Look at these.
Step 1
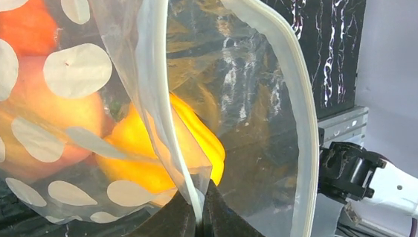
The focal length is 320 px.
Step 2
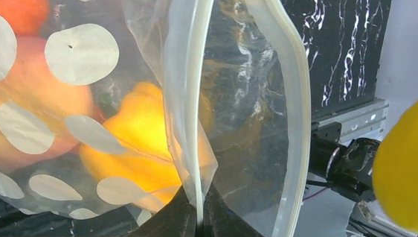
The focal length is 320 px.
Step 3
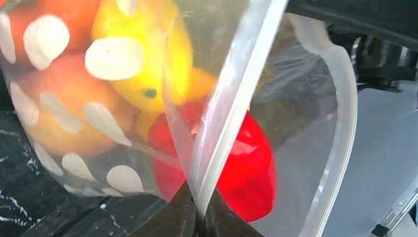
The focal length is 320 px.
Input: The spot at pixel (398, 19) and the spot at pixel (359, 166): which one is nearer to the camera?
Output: spot at pixel (398, 19)
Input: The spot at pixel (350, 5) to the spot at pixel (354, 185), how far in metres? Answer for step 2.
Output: 0.289
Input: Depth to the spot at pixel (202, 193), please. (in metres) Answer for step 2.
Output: 0.114
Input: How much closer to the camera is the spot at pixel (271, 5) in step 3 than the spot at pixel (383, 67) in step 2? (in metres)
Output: 0.595
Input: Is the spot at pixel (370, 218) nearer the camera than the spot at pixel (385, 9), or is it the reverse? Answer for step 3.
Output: spot at pixel (385, 9)
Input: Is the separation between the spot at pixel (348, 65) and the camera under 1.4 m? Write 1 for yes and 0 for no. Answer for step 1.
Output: 1
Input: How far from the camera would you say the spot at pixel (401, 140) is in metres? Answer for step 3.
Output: 0.713
